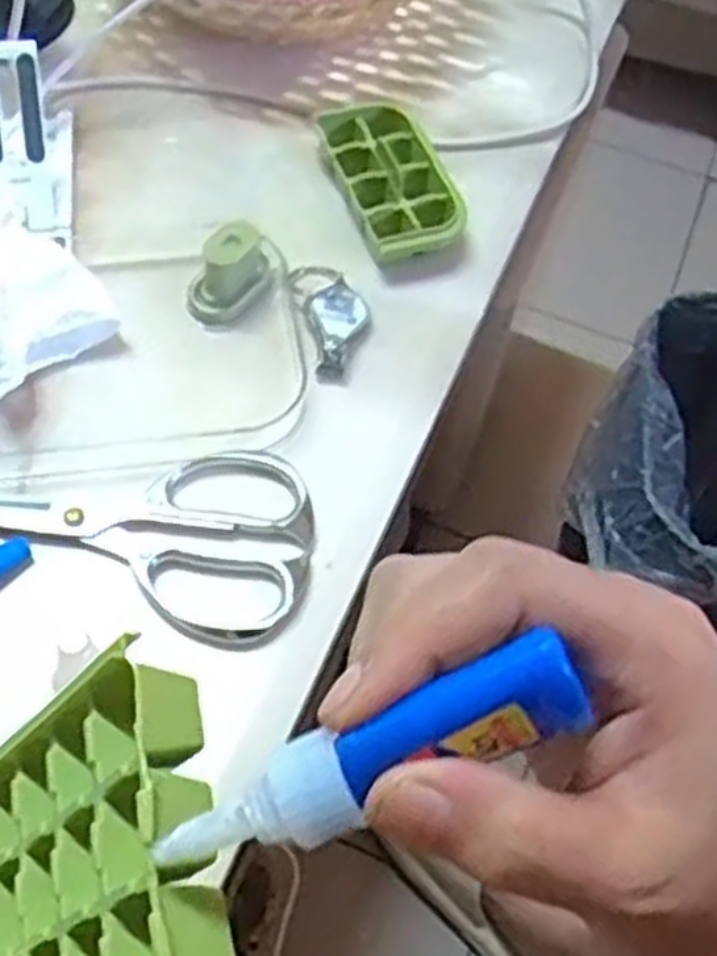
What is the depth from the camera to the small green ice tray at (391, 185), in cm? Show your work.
Edges: (356, 105), (431, 255)
True span parallel to the image plane: about 9.4 cm
Span in pixels = sqrt((431 - 356)^2 + (255 - 105)^2) = 168 px
Focal length: about 1030 px
Depth = focal length * true span / span in pixels = 1030 * 9.4 / 168 = 57.6 cm
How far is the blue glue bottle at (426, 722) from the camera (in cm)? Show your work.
Edges: (157, 866), (580, 669)
True span parallel to the image plane: about 9.5 cm
Span in pixels = sqrt((580 - 157)^2 + (866 - 669)^2) = 467 px
Depth = focal length * true span / span in pixels = 1030 * 9.5 / 467 = 21.0 cm
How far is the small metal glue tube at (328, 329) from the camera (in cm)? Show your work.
Edges: (304, 266), (340, 380)
True span parallel to the image plane: about 6.2 cm
Span in pixels = sqrt((340 - 304)^2 + (380 - 266)^2) = 120 px
Depth = focal length * true span / span in pixels = 1030 * 6.2 / 120 = 53.2 cm
